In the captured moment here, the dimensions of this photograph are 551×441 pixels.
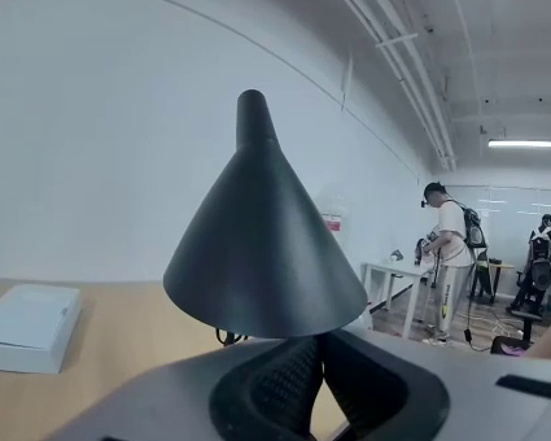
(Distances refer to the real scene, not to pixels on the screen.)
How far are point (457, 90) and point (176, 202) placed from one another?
14.027 ft

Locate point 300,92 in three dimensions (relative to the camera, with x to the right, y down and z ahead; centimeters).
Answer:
(14.1, -89.5, 122.4)

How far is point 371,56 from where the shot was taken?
5.727 feet

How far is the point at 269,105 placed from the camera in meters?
1.10

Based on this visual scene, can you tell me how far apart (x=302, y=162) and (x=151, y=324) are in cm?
118.6

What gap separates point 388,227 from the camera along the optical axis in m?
2.19

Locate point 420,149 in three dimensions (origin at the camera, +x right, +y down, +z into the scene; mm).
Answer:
(2661, -1371, 2906)

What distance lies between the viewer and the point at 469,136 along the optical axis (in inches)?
112.01

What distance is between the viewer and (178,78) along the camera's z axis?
0.81m

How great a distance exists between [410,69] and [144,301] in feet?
8.88

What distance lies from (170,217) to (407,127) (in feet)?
10.81

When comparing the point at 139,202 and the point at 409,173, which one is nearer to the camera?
the point at 139,202

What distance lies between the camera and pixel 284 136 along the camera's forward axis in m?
1.19

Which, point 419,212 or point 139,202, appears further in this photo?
point 419,212

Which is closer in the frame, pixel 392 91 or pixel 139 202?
pixel 139 202

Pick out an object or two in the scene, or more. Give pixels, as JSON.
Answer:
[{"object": "cone", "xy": [262, 239]}]

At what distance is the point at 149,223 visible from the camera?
2.709ft

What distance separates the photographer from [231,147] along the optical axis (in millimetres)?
1011
